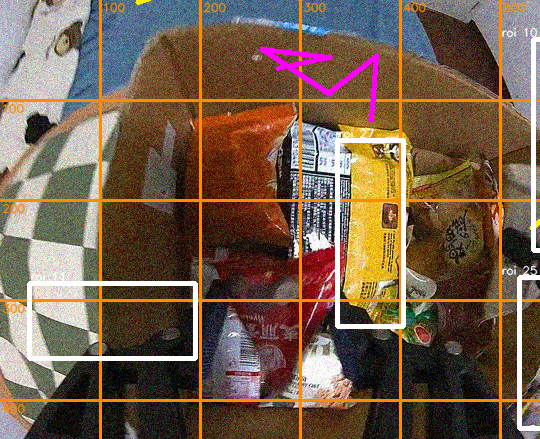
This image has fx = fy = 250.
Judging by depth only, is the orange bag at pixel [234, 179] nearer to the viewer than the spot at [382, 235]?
Yes.
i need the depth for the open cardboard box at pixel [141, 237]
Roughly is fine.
About 12 cm.
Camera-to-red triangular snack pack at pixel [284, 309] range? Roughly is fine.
About 10 cm.
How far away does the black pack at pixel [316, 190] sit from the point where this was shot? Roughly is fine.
About 16 cm.
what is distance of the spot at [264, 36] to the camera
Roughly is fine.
About 10 cm.
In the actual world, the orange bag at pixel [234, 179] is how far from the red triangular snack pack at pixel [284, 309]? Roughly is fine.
About 8 cm.
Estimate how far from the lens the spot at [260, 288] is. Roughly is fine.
About 10 cm.
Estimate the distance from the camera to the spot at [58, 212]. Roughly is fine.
About 17 cm.
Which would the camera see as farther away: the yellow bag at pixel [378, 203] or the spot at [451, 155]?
The spot at [451, 155].
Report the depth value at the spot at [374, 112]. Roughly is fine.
About 16 cm.
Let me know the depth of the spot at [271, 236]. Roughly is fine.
About 14 cm.
